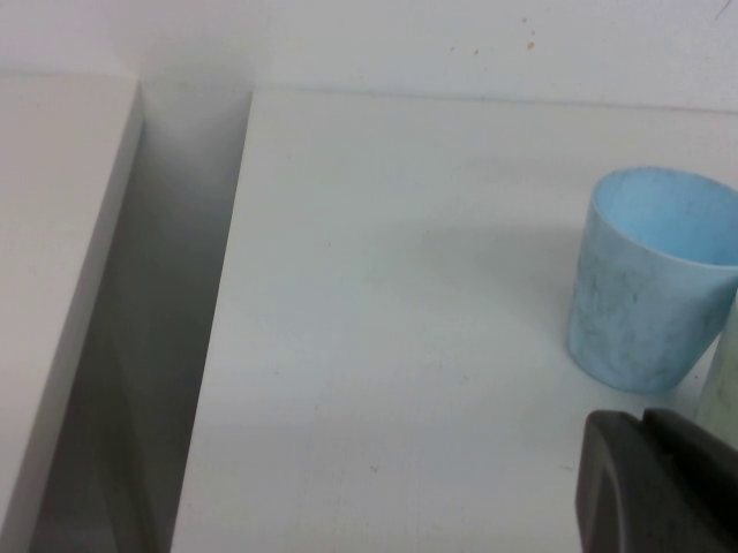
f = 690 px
Give the depth of point <150, 318> relative to the camera.
(1) 74 cm
(2) 156 cm
1
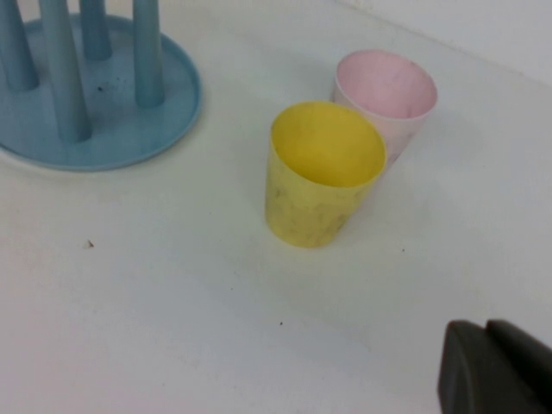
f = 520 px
Give the depth of the yellow cup located at <323, 172> relative to the camera.
(1) 22 cm
(2) 71 cm
(3) 12 cm
(4) 39 cm
4
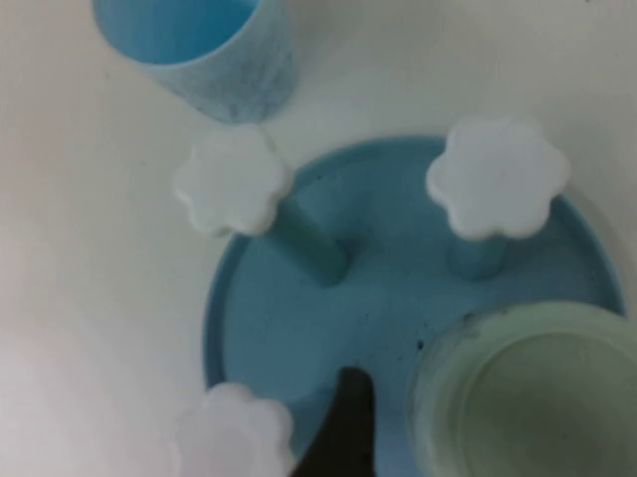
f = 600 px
Give the depth of the cup located at <533, 398> relative to the camera.
(1) 28 cm
(2) 14 cm
(3) 7 cm
(4) 3 cm
2
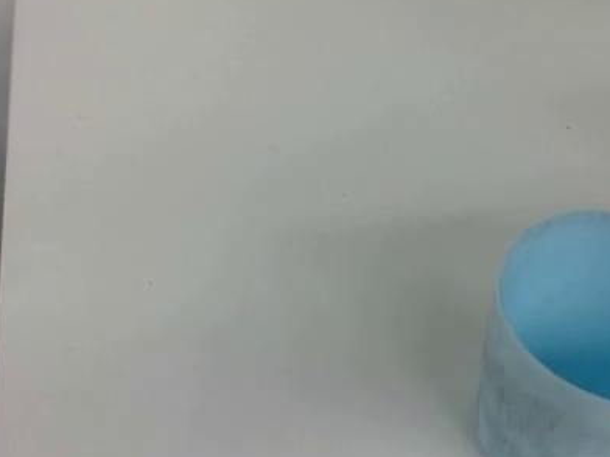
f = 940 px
Give the depth of the light blue cup located at <604, 358> relative to the camera.
(1) 51 cm
(2) 24 cm
(3) 35 cm
(4) 17 cm
3
